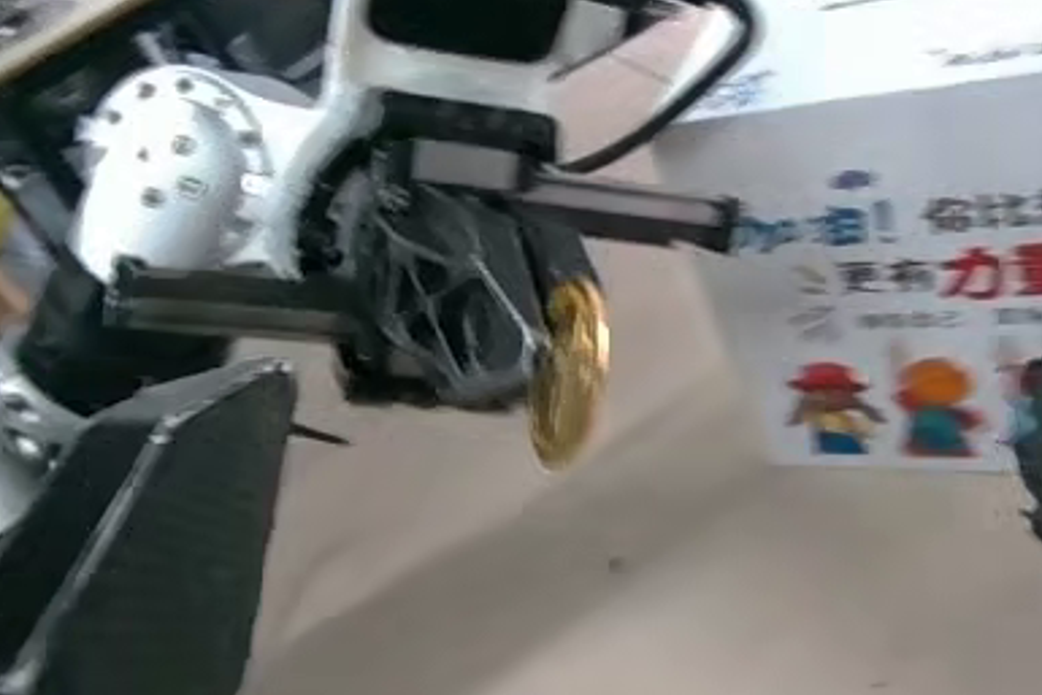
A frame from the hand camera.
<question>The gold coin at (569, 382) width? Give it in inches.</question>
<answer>0.5</answer>
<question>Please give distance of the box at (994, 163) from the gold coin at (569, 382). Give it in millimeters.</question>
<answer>137</answer>
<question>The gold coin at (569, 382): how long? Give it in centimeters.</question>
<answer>3.9</answer>
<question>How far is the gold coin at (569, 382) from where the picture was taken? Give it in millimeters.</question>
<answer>206</answer>
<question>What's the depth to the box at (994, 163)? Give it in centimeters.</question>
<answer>27.1</answer>
